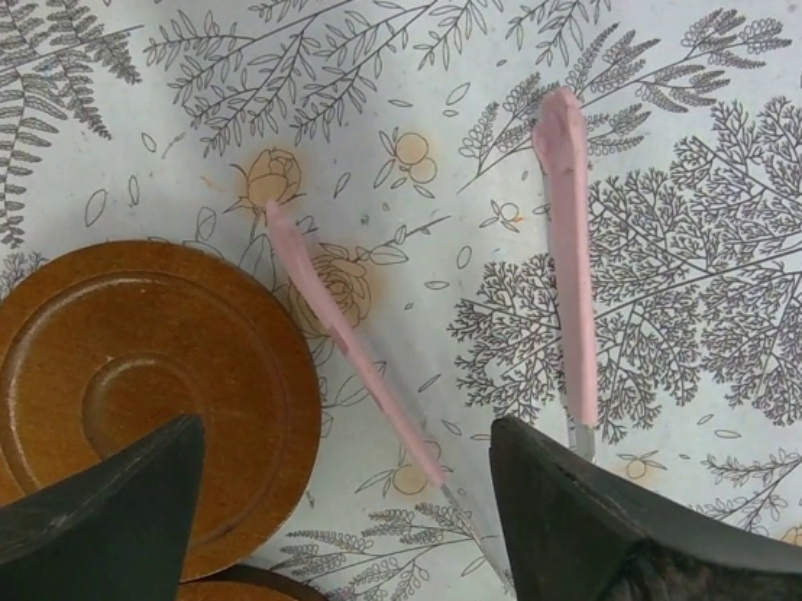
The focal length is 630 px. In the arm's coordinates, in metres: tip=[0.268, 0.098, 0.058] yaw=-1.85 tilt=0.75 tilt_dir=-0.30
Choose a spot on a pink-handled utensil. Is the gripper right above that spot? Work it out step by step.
Pink-handled utensil: pixel (558, 136)
Where the gripper would land: (344, 390)
Offset right in the image: about 0.065 m
Offset up in the image: about 0.078 m
Image right, in the arm's axes = (cos(yaw), sin(yaw)) = (cos(-1.85), sin(-1.85)) = (-0.276, -0.961)
Image up, in the arm's axes = (-sin(yaw), cos(yaw)) = (0.961, -0.276)
Move = offset right * image right + offset up * image up = 0.065 * (-0.276, -0.961) + 0.078 * (0.961, -0.276) = (0.057, -0.084) m
New position = tip + move = (0.268, 0.098) + (0.057, -0.084) = (0.325, 0.014) m
Distance to move = sqrt(0.057^2 + (-0.084)^2) = 0.102 m
Lined up (within 0.02 m)? 0.102 >= 0.02, so no
